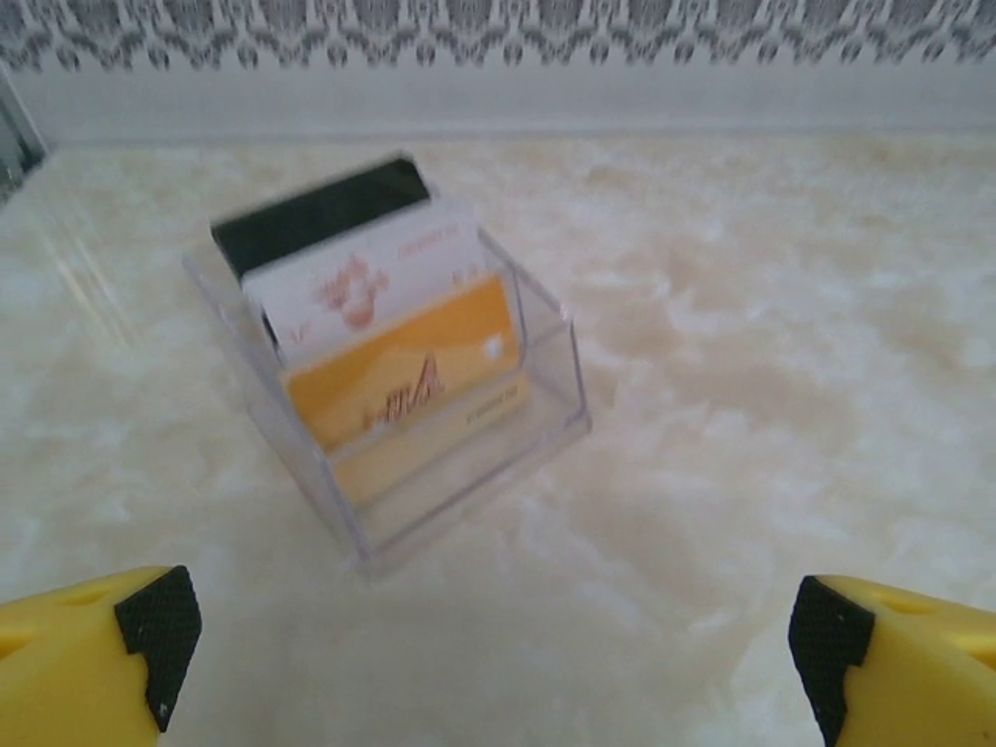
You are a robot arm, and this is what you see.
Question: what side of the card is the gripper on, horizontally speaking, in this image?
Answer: right

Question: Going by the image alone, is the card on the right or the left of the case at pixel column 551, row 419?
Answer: left

